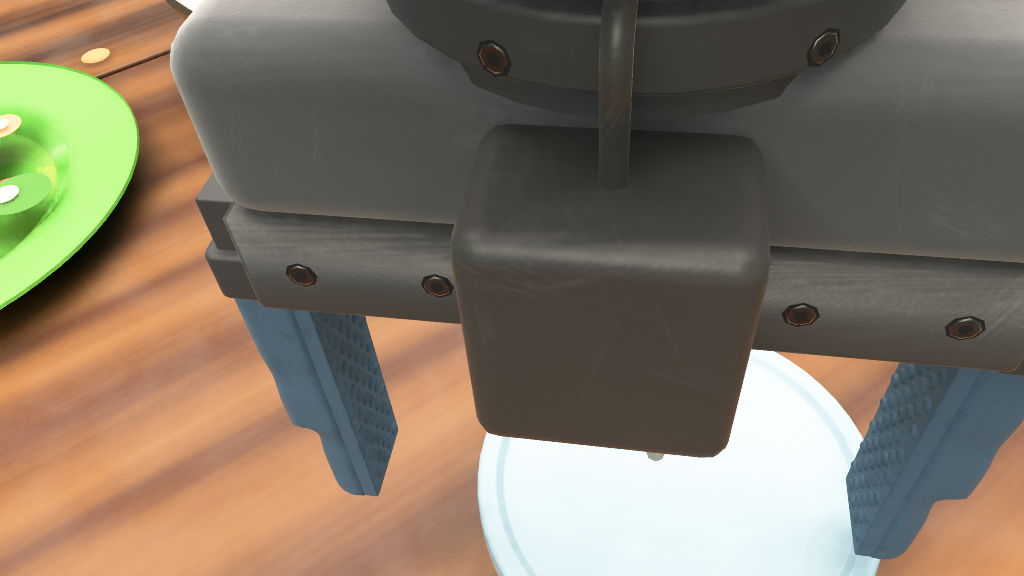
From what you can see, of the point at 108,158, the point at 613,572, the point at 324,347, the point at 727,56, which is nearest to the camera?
the point at 727,56

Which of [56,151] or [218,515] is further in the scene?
[56,151]

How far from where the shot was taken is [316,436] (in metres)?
0.30

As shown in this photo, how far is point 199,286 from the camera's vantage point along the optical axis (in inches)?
13.83

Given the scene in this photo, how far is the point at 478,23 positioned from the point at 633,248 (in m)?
0.03

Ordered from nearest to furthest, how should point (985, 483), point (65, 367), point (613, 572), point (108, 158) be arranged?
point (613, 572) → point (985, 483) → point (65, 367) → point (108, 158)

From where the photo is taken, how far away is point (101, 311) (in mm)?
345

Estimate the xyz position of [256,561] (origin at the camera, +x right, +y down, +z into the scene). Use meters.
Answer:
(-0.082, 0.088, 0.266)

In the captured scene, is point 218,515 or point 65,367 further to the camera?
point 65,367

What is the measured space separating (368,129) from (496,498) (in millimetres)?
138

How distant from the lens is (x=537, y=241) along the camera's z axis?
0.08m

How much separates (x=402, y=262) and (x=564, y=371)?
35 mm

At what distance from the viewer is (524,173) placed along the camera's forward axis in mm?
87

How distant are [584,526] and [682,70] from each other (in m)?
0.15

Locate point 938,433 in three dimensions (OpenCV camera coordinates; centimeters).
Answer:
(7.6, 2.6, 14.7)

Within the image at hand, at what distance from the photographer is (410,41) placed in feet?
0.30

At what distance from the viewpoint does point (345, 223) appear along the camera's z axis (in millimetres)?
113

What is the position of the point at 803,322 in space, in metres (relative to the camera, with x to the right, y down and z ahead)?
(0.040, 0.005, 0.112)

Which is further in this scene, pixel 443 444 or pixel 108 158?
pixel 108 158

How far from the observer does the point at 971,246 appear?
97 mm

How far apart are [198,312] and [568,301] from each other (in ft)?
0.95

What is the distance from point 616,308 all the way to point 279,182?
0.05 m

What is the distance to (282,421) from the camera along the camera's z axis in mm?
302
